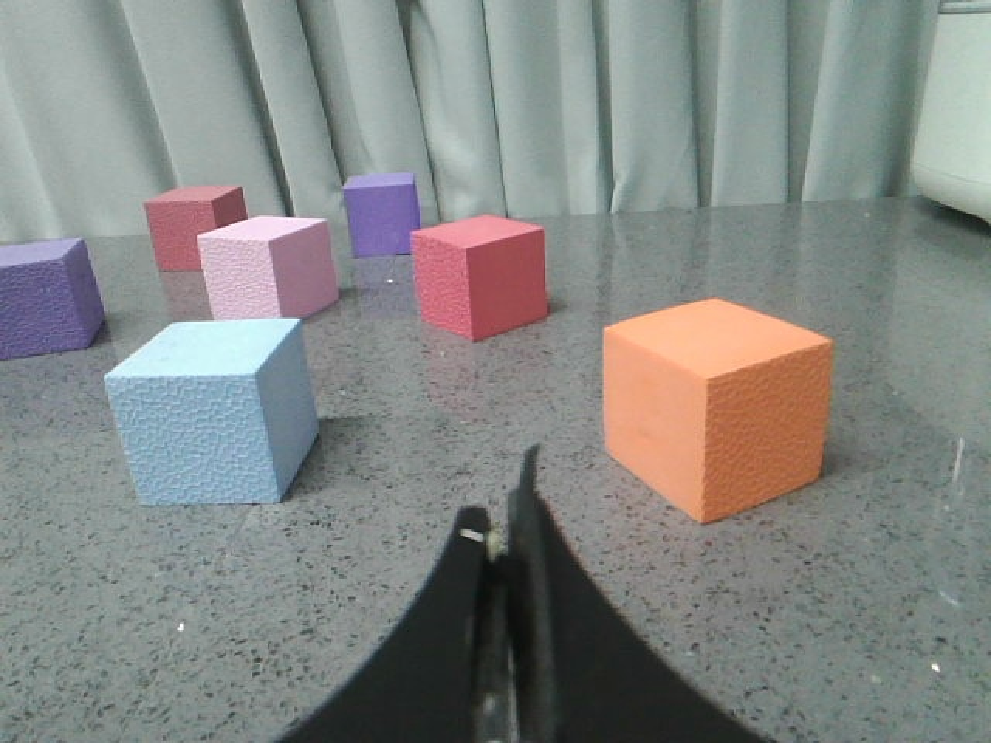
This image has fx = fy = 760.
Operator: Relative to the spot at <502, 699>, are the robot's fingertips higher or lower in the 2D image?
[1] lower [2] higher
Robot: 2
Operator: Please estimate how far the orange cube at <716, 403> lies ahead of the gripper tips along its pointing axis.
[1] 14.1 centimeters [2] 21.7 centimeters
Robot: 1
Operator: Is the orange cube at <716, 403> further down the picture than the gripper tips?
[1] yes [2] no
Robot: 2
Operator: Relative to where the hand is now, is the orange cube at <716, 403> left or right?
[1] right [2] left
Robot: 1
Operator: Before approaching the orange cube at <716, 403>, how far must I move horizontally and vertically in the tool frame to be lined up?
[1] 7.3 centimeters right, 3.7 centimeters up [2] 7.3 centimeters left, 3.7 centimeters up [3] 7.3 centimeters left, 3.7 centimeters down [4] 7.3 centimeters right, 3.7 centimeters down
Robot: 4
